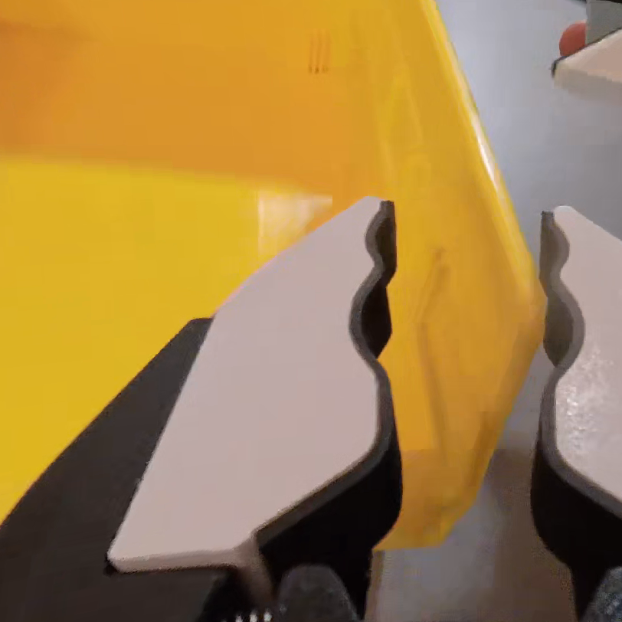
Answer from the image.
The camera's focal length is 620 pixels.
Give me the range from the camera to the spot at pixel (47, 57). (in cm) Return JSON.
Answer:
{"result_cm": 33.7}
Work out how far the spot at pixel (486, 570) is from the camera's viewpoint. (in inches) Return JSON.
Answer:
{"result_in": 7.3}
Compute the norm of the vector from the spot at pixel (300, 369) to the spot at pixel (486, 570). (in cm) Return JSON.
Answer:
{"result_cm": 13.1}
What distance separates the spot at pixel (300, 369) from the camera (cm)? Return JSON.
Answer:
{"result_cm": 8.9}
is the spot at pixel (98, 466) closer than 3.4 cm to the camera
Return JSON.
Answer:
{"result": false}
